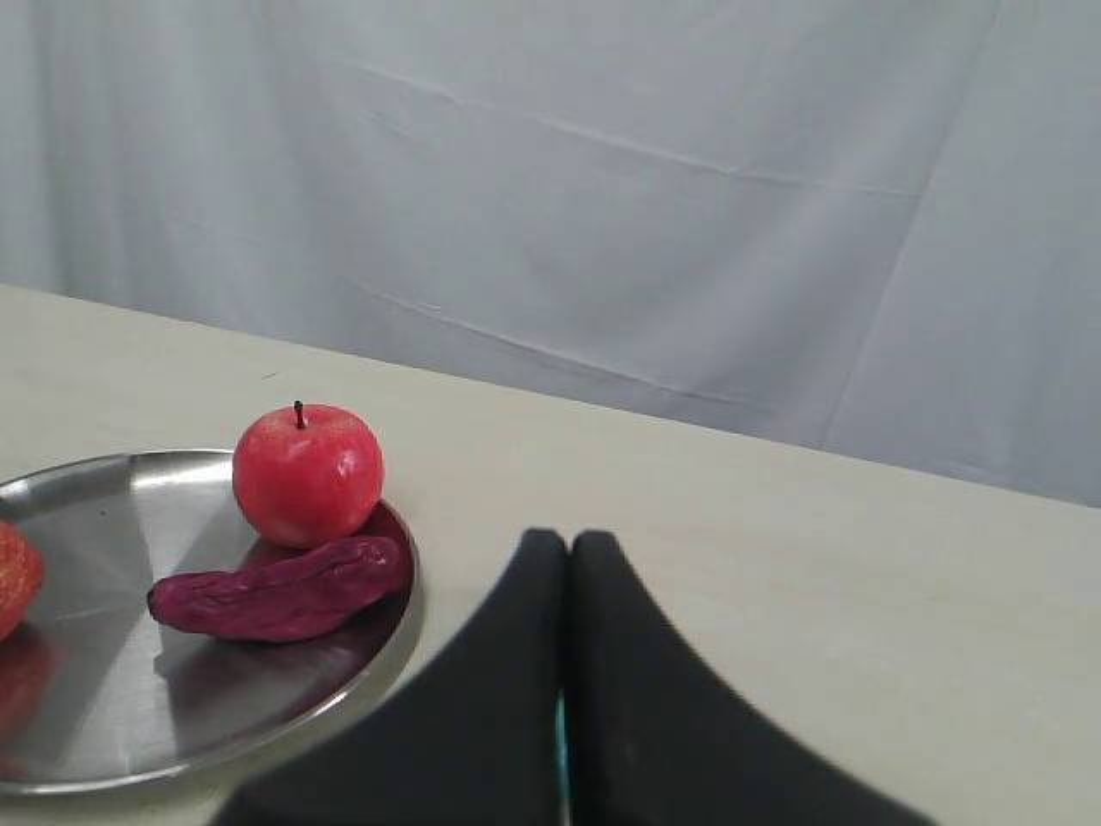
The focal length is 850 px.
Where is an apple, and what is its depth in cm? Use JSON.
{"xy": [310, 474], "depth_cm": 46.0}
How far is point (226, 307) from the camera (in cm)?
113.8
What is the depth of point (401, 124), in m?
1.008
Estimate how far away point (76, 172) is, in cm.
107.0
